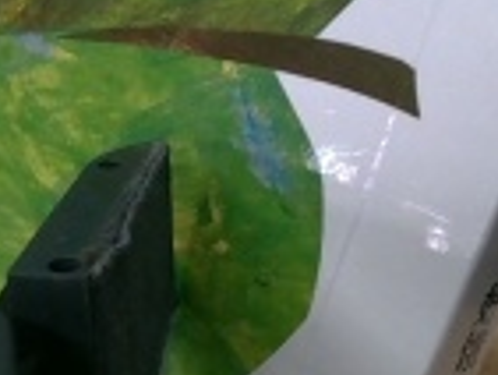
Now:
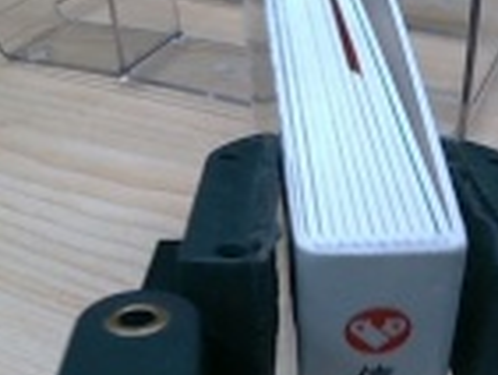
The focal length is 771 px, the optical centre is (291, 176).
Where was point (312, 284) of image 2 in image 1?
moved
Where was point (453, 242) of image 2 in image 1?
moved
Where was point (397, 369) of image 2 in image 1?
moved
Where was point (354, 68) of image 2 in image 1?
out of view
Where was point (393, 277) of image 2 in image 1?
moved
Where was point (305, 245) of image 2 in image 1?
moved
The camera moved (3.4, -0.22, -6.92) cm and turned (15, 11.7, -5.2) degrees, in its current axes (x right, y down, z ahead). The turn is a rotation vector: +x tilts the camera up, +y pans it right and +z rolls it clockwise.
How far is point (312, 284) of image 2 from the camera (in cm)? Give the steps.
Same point in image 1: it moved, so can't triangulate
Depth: about 7.9 cm
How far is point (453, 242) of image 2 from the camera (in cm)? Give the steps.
Same point in image 1: it moved, so can't triangulate
Depth: about 7.9 cm
